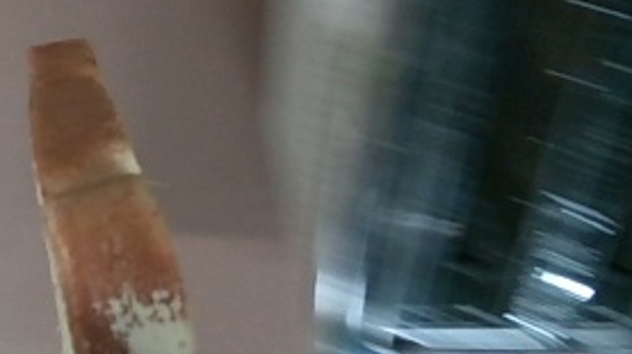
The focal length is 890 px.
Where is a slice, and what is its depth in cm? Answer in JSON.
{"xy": [108, 268], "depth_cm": 14.0}
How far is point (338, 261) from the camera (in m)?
0.30
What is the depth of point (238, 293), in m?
0.54
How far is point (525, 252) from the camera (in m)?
0.30
